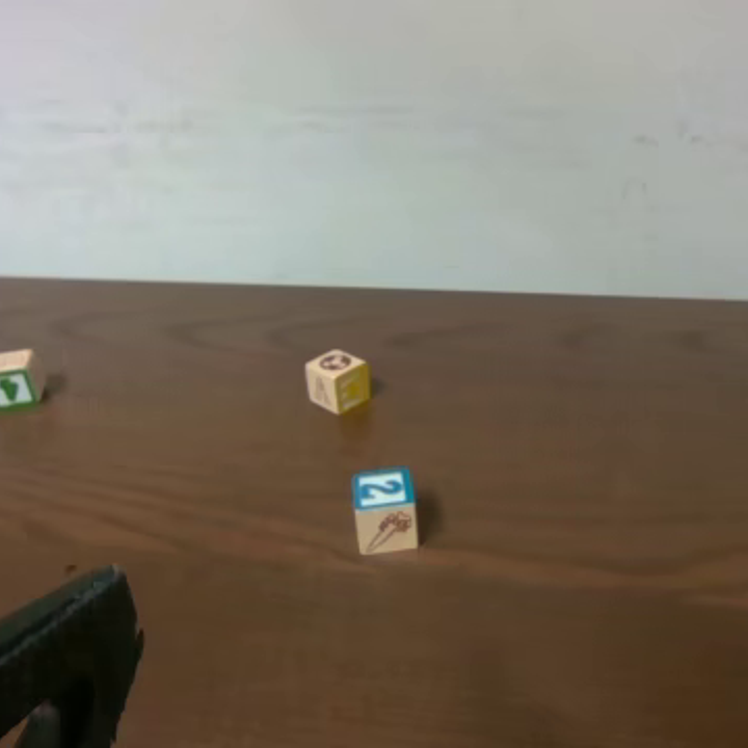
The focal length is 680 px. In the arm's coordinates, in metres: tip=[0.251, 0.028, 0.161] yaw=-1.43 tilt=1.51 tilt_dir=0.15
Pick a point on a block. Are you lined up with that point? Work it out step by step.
Block: pixel (383, 487)
Spot straight below the gripper: below the image
Offset right in the image ≈ -0.044 m
Offset up in the image ≈ 0.204 m
Image right, in the arm's axes = (cos(yaw), sin(yaw)) = (cos(-1.43), sin(-1.43)) = (0.140, -0.990)
Image up, in the arm's axes = (-sin(yaw), cos(yaw)) = (0.990, 0.140)
Move = offset right × image right + offset up × image up = -0.044 × (0.140, -0.990) + 0.204 × (0.990, 0.140) = (0.196, 0.072) m
Goal = tip + move = (0.251, 0.028) + (0.196, 0.072) = (0.447, 0.100) m
Distance to move = √(0.196² + 0.072²) = 0.209 m
Lined up (within 0.02 m)? 0.209 ≥ 0.02, so no
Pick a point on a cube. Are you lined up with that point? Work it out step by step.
Cube: pixel (337, 370)
Spot straight below the gripper: below the image
Offset right in the image ≈ -0.085 m
Offset up in the image ≈ 0.325 m
Image right, in the arm's axes = (cos(yaw), sin(yaw)) = (cos(-1.43), sin(-1.43)) = (0.140, -0.990)
Image up, in the arm's axes = (-sin(yaw), cos(yaw)) = (0.990, 0.140)
Move = offset right × image right + offset up × image up = -0.085 × (0.140, -0.990) + 0.325 × (0.990, 0.140) = (0.310, 0.130) m
Goal = tip + move = (0.251, 0.028) + (0.310, 0.130) = (0.561, 0.158) m
Distance to move = √(0.310² + 0.130²) = 0.336 m
Lined up (within 0.02 m)? 0.336 ≥ 0.02, so no
